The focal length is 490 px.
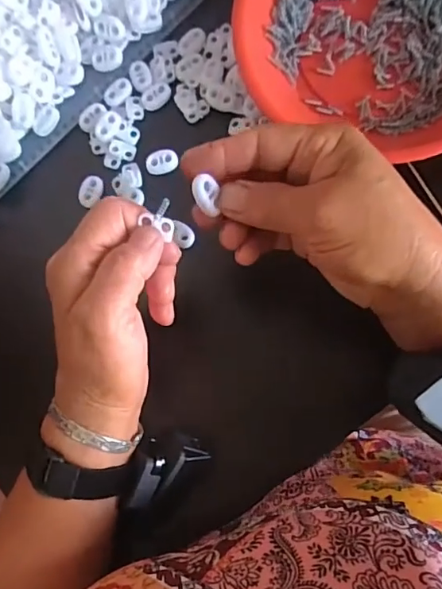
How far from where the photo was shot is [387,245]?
24.1 centimetres

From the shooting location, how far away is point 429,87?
364 mm

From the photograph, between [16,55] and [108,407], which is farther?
[16,55]

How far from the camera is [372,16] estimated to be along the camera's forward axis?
0.385m

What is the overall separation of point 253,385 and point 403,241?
0.205 m

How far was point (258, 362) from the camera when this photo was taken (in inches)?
16.14

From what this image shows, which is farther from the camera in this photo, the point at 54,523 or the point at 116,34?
the point at 116,34

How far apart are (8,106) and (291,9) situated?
210 millimetres

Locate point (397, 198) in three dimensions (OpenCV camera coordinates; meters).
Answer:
(0.084, -0.042, 0.247)

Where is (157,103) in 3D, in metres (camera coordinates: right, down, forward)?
(-0.046, -0.131, 0.392)

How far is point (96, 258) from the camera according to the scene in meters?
0.250

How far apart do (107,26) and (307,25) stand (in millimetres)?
140

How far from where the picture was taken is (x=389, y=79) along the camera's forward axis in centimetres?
37.2

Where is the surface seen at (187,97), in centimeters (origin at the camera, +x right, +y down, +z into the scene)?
(-2.4, -13.4, 38.9)

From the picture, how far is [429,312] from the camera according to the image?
9.85 inches

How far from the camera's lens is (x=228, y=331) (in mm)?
409

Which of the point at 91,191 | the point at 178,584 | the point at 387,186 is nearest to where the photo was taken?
the point at 178,584

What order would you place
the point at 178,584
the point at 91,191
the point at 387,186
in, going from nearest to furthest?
the point at 178,584 < the point at 387,186 < the point at 91,191

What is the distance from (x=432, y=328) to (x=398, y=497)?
0.298 feet

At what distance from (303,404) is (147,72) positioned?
0.277 metres

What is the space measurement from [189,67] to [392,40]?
141mm

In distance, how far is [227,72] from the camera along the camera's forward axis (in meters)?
0.389

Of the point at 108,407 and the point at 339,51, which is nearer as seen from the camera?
the point at 108,407
